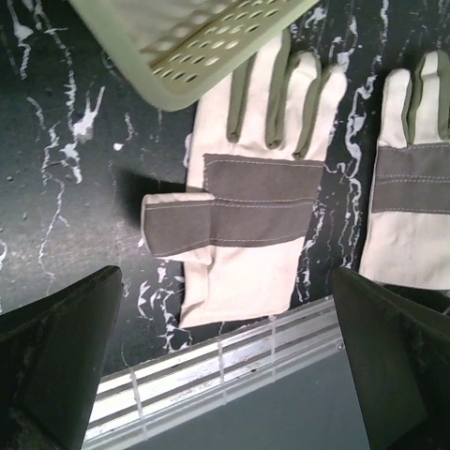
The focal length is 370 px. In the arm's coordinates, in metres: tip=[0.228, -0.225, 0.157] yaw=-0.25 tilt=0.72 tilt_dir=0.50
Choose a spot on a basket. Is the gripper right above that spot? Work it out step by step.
Basket: pixel (173, 47)
Where the gripper would land: (119, 186)
Gap right in the picture ≈ 0.039 m
Gap up in the picture ≈ 0.090 m
Picture right, in the arm's axes = (cos(yaw), sin(yaw)) = (cos(-0.25), sin(-0.25)) = (0.969, -0.247)
Picture up, in the arm's axes = (-sin(yaw), cos(yaw)) = (0.247, 0.969)
Move = gap right × picture right + gap up × picture up = 0.039 × (0.969, -0.247) + 0.090 × (0.247, 0.969) = (0.060, 0.078) m
Goal = tip + move = (0.228, -0.225) + (0.060, 0.078) = (0.288, -0.147) m
Distance to move = √(0.060² + 0.078²) = 0.098 m
Lined up (within 0.02 m)? 0.098 ≥ 0.02, so no
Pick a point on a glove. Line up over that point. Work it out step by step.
Glove: pixel (442, 183)
Where the gripper would land: (119, 186)
Gap right in the picture ≈ 0.322 m
Gap up in the picture ≈ -0.031 m
Picture right, in the arm's axes = (cos(yaw), sin(yaw)) = (cos(-0.25), sin(-0.25)) = (0.969, -0.247)
Picture up, in the arm's axes = (-sin(yaw), cos(yaw)) = (0.247, 0.969)
Move = gap right × picture right + gap up × picture up = 0.322 × (0.969, -0.247) + (-0.031) × (0.247, 0.969) = (0.304, -0.110) m
Goal = tip + move = (0.228, -0.225) + (0.304, -0.110) = (0.532, -0.335) m
Distance to move = √(0.304² + (-0.110)²) = 0.323 m
Lined up before the move (within 0.02 m)? 0.323 ≥ 0.02, so no
